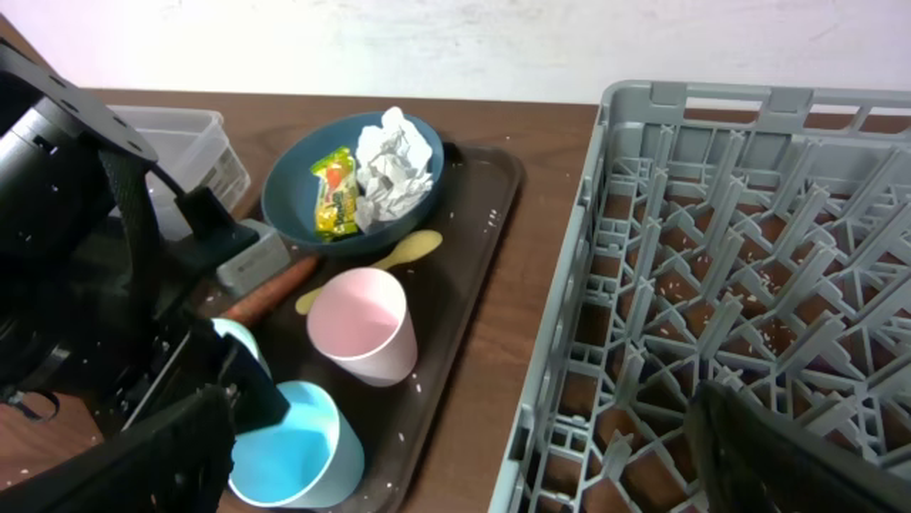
How far would my fingertips travel in a straight line to get to the spoon seen at (416,247)? Use a full sentence.
The distance from the fingertips to the spoon seen at (416,247) is 37.7 cm.
Which is nearer the gripper, the dark brown serving tray seen at (390,412) or the white tissue seen at (393,151)? Use a full sentence.
Comparing the white tissue seen at (393,151) with the dark brown serving tray seen at (390,412), the fingertips are nearer to the dark brown serving tray.
